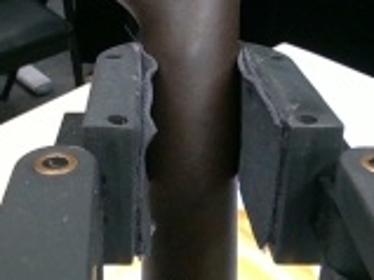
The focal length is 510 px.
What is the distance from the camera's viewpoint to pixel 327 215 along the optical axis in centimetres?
8.1

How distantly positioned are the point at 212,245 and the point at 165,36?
0.043 meters

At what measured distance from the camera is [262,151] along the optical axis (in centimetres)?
9.0

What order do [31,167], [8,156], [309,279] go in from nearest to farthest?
[31,167], [309,279], [8,156]

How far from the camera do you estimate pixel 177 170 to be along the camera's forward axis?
0.101 metres

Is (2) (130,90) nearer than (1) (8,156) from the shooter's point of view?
Yes

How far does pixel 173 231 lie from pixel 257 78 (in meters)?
0.035

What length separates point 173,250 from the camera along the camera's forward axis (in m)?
0.104

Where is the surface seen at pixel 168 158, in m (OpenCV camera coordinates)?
(-0.004, 0.004, 0.101)

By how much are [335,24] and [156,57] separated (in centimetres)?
115.1

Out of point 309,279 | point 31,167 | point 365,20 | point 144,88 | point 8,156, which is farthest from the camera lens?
point 365,20

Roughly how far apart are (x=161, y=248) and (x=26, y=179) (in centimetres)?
4.2

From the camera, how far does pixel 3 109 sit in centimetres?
149.2

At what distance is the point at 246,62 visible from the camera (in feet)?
0.335

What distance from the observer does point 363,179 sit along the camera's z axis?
7.3cm

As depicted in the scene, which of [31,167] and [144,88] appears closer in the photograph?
[31,167]

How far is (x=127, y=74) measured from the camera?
9.4 centimetres

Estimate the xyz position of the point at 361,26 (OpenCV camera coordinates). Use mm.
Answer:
(381, -249, 1127)

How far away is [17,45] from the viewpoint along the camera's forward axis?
3.093ft

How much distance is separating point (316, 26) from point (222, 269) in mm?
1180

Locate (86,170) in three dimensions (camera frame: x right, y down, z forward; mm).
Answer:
(-14, 4, 72)

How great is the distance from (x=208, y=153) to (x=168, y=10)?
0.029 m

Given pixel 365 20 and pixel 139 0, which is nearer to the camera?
pixel 139 0
